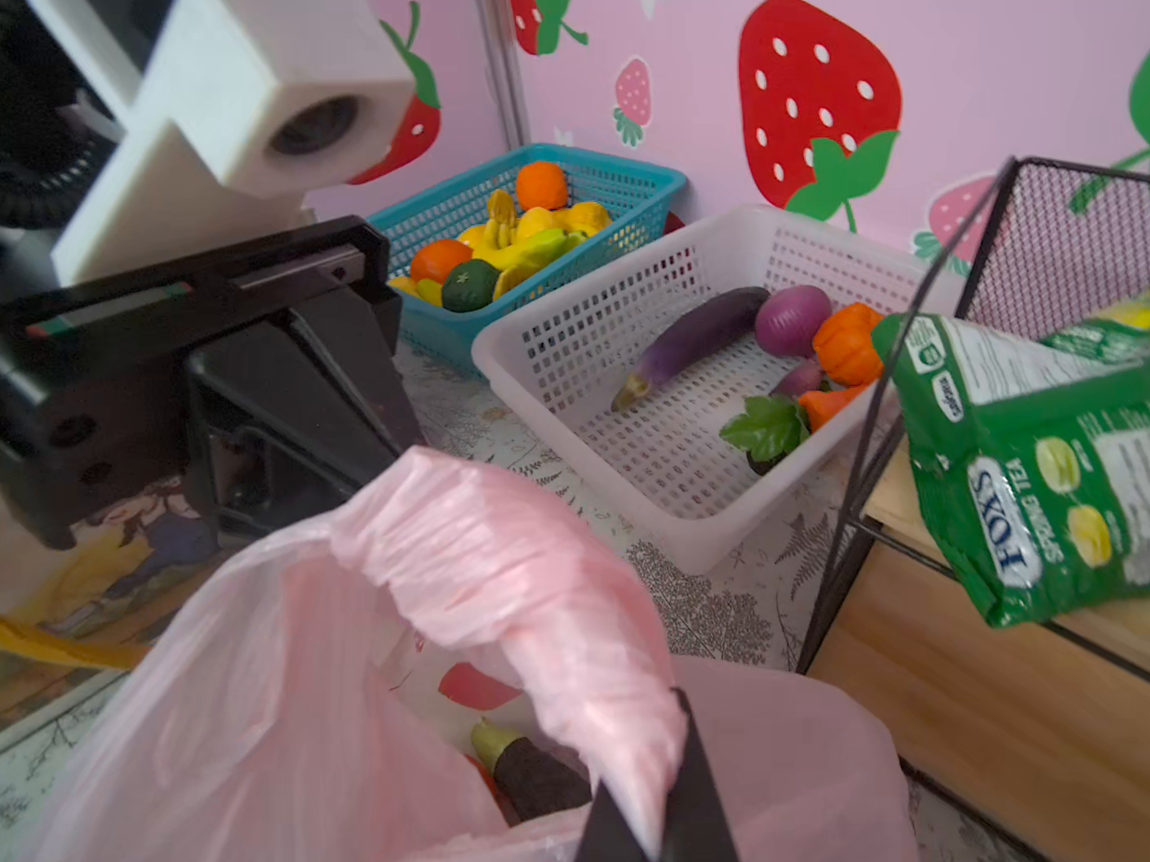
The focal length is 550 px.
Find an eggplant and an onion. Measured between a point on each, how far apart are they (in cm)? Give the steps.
Eggplant: pixel (717, 324), depth ≈ 54.1 cm
Onion: pixel (793, 313), depth ≈ 50.5 cm
Gap across the image ≈ 6.6 cm
Depth gap = 54.1 − 50.5 = 3.6 cm
Total distance = √(gap across the image² + depth gap²) = √(6.6² + 3.6²) = 7.5 cm
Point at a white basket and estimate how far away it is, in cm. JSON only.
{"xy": [554, 354], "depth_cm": 48.4}
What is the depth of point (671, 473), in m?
0.453
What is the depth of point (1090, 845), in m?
0.265
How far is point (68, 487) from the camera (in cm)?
12.5
